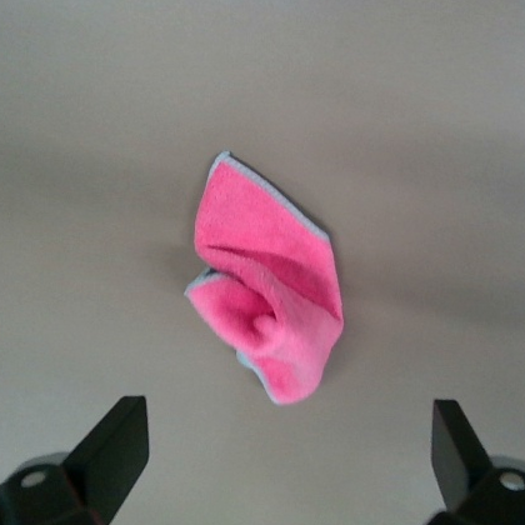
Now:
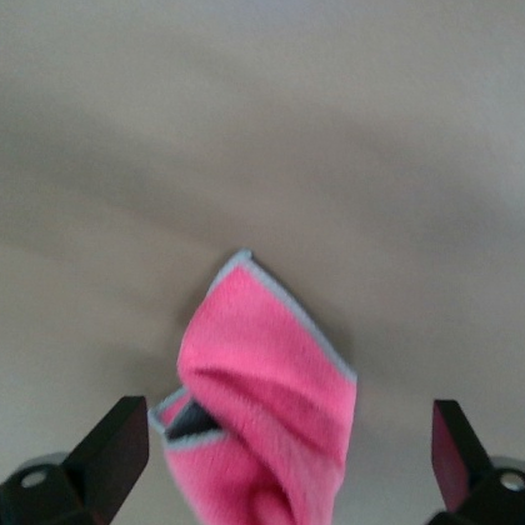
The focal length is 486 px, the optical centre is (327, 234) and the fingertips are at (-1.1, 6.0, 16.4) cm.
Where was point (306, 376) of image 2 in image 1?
[291, 243]
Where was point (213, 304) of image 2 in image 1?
[209, 194]
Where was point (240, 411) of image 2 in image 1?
[238, 263]
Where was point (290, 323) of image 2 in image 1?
[268, 200]
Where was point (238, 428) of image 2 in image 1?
[236, 273]
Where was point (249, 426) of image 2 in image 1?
[244, 271]
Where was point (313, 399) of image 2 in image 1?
[300, 261]
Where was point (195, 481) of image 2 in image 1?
[207, 305]
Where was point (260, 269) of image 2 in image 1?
[237, 162]
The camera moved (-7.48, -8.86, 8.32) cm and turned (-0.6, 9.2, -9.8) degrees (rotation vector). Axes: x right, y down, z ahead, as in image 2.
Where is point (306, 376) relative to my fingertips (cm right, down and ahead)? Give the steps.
In image 1: (291, 243)
Lens distortion: small
Without the rotation = (291, 243) rotated by (0.6, -9.2, 9.8) degrees = (211, 225)
Disparity in y = 225 - 376 = -151 px
Pixels from centre = 225 - 234 = -9 px
Depth = (focal length * move down - pixels from centre * move ahead) / disparity = (486 * (-8.86) - (-9) * 8.32) / (-151) = (-4305.96 - (-74.88)) / (-151) = -4231.08 / (-151) = 28.0 cm
Right of the camera = (x - centre x) * depth / focal length = (306 - 327) * 28.0 / 486 = -1.2 cm
Down from the camera = (y - centre y) * depth / focal length = (376 - 234) * 28.0 / 486 = 8.2 cm
From the fingertips = (right, down, depth) - fingertips = (-1.2, 8.2, 28.0) - (-1.1, 6.0, 16.4) = (-0.1, 2.2, 11.6) cm
Between the fingers? no
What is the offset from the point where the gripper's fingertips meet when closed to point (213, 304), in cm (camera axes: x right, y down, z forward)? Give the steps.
In image 1: (209, 194)
Lens distortion: small
Without the rotation = (209, 194) rotated by (0.6, -9.2, 9.8) degrees = (132, 159)
Disparity in y = 159 - 304 = -145 px
Pixels from centre = 159 - 234 = -75 px
Depth = (focal length * move down - pixels from centre * move ahead) / disparity = (486 * (-8.86) - (-75) * 8.32) / (-145) = (-4305.96 - (-624)) / (-145) = -3681.96 / (-145) = 25.4 cm
Right of the camera = (x - centre x) * depth / focal length = (213 - 327) * 25.4 / 486 = -6.0 cm
Down from the camera = (y - centre y) * depth / focal length = (304 - 234) * 25.4 / 486 = 3.7 cm
From the fingertips = (right, down, depth) - fingertips = (-6.0, 3.7, 25.4) - (-1.1, 6.0, 16.4) = (-4.9, -2.3, 9.0) cm
Between the fingers? no
